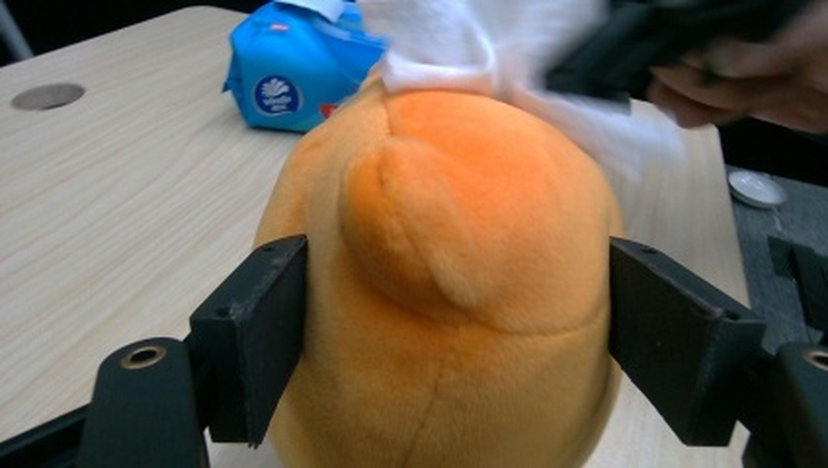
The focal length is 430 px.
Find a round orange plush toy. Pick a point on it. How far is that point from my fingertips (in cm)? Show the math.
Where the fingertips would meet: pixel (450, 262), depth ≈ 11.4 cm
Round orange plush toy: pixel (446, 199), depth ≈ 7.3 cm
Forward = object depth − fingertip depth = 7.3 − 11.4 = -4.1 cm
Right of the fingertips ≈ -0.4 cm
Down from the fingertips ≈ -1.3 cm
Straight-line distance = √(forward² + right² + down²) = √((-4.1)² + (-0.4)² + (-1.3)²) = 4.3 cm
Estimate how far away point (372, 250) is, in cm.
7.3
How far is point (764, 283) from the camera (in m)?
1.110
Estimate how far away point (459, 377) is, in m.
0.073
